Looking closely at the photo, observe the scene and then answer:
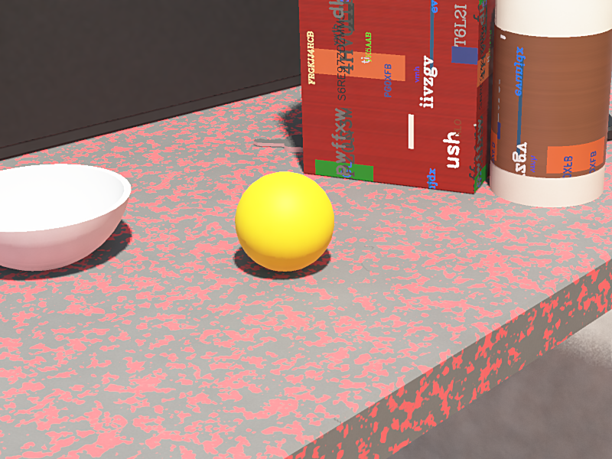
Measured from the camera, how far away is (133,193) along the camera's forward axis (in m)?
0.635

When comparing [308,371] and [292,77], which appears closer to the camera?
[308,371]

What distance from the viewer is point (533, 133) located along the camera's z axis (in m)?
0.590

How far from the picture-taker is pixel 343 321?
49.6 cm

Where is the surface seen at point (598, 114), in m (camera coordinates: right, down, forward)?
(0.138, -0.054, 0.592)

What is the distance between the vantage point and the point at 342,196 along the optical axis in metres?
0.622

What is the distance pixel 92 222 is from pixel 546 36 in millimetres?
222

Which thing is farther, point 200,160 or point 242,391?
point 200,160

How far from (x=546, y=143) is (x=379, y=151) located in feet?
0.285

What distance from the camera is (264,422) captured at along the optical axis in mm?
427

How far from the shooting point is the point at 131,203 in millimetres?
621

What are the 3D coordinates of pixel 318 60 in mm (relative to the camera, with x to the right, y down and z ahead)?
(6, -84, 627)

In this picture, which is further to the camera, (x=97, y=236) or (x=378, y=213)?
(x=378, y=213)

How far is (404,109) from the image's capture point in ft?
2.027

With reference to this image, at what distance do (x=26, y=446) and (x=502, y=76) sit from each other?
11.60 inches

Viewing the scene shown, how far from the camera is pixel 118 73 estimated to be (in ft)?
2.338

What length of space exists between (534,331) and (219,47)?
31.7 centimetres
